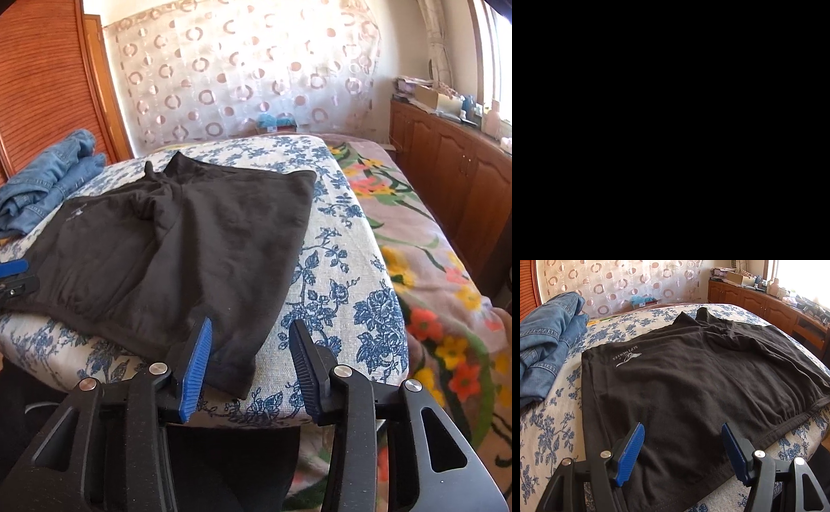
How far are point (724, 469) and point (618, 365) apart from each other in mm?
181

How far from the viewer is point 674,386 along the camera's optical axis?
0.491ft

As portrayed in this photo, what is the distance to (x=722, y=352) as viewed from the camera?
0.207m

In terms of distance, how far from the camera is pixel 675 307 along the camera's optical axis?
15.76 inches

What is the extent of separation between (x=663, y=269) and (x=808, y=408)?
2.147 m

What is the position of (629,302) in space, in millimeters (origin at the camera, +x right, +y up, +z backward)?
(-637, 1139, -1708)

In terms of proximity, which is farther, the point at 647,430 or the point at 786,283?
the point at 786,283

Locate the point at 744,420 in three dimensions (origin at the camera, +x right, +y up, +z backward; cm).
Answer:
(6.6, -3.3, -12.6)

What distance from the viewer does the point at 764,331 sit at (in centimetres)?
27.6

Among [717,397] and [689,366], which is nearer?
[717,397]

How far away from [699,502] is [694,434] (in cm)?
5.8

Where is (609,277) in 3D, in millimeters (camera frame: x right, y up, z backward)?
(-868, 1381, -1358)

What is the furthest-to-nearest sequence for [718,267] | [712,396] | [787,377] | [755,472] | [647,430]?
[718,267] > [787,377] > [712,396] > [647,430] > [755,472]

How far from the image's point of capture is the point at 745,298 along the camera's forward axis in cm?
131.7

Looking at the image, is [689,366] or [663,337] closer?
[689,366]

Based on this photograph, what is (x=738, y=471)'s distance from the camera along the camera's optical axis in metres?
0.067

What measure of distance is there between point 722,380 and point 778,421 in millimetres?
79

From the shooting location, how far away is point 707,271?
1.651m

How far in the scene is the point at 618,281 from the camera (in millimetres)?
1455

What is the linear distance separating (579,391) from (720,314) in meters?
0.379

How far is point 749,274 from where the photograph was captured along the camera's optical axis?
4.198ft

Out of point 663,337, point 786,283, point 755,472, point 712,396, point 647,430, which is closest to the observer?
point 755,472

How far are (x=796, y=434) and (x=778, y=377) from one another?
0.086 meters
